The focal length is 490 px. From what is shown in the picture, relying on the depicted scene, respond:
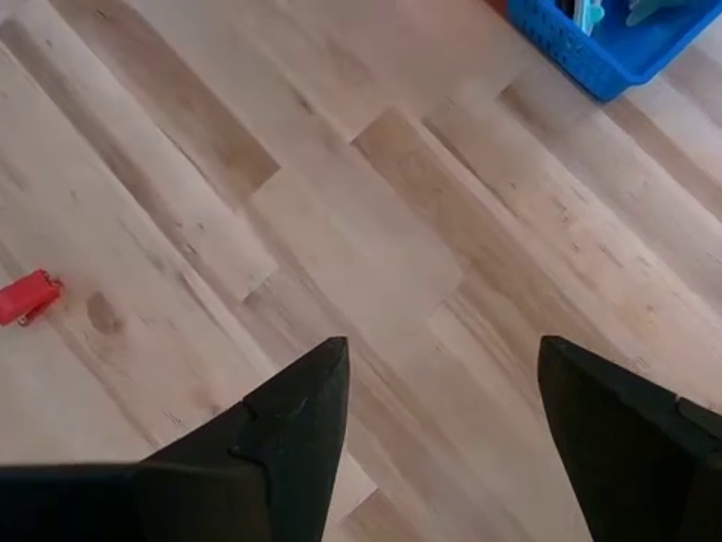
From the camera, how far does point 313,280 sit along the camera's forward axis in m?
0.318

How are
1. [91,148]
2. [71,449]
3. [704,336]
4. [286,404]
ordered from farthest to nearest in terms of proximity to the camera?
[91,148] > [71,449] > [704,336] > [286,404]

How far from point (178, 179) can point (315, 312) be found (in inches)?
5.18

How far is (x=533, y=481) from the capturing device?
28.2cm

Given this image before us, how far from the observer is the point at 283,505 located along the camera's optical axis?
0.067 m

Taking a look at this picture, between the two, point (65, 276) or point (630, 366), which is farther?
point (65, 276)

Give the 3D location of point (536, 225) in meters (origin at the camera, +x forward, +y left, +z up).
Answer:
(0.301, -0.111, 0.029)

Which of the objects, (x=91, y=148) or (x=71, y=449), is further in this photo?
(x=91, y=148)

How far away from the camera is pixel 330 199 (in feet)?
1.061

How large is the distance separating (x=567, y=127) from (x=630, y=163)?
46 millimetres

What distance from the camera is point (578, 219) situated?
0.974 ft

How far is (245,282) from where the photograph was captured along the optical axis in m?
0.325

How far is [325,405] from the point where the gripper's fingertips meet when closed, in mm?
35

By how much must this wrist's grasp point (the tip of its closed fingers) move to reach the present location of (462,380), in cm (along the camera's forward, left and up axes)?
(18.8, -4.2, -4.8)

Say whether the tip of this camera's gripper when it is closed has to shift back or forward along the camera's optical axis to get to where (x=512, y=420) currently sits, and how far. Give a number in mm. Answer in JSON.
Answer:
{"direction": "forward", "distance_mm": 180}

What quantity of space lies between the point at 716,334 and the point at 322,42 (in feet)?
1.040

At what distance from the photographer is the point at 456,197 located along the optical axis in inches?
12.23

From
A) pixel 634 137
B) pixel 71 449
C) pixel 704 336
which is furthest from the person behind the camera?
pixel 71 449

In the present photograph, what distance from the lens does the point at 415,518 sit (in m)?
0.290

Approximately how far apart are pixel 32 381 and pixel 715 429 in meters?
0.385

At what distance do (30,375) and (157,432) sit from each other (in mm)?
96

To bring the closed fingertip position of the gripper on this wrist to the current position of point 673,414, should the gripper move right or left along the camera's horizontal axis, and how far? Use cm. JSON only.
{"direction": "right", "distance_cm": 2.4}

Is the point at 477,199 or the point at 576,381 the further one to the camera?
the point at 477,199

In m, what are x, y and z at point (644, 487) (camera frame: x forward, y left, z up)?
(0.065, -0.040, -0.030)

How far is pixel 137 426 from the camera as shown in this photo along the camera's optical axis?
32.3 centimetres

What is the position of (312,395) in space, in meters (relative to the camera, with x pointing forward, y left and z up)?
(0.078, 0.008, -0.020)

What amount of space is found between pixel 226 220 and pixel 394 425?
0.172 meters
